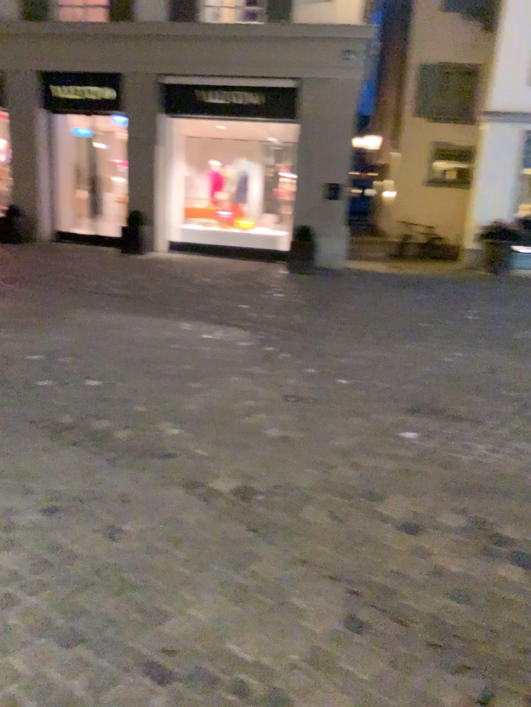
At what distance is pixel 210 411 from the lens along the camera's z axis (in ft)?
11.7

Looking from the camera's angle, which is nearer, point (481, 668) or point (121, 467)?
point (481, 668)

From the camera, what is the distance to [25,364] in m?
4.19

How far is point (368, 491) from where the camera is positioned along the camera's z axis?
2.72 meters

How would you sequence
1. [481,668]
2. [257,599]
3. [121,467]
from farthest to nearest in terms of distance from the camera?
[121,467], [257,599], [481,668]

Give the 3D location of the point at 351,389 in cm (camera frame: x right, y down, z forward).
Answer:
(60, 30, 409)

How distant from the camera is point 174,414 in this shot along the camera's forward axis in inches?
138

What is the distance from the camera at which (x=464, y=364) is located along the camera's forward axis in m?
4.90

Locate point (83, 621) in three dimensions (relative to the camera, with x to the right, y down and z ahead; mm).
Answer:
(-556, 846, 1801)

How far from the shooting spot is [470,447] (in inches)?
129

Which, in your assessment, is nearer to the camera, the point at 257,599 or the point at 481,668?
the point at 481,668

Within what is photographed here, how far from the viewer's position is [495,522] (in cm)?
254

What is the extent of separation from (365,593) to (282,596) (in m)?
0.29

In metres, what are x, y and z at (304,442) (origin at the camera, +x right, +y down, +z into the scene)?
(0.22, 0.53, 3.22)

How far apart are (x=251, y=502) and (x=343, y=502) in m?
0.41

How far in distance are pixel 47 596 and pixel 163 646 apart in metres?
0.45

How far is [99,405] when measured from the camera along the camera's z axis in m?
3.56

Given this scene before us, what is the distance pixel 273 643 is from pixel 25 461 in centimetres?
162

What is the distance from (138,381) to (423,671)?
8.98ft

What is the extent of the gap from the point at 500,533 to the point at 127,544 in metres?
1.53

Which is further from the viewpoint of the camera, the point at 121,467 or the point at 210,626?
the point at 121,467

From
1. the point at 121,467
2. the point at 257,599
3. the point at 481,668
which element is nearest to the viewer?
the point at 481,668

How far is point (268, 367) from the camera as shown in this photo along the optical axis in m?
4.45
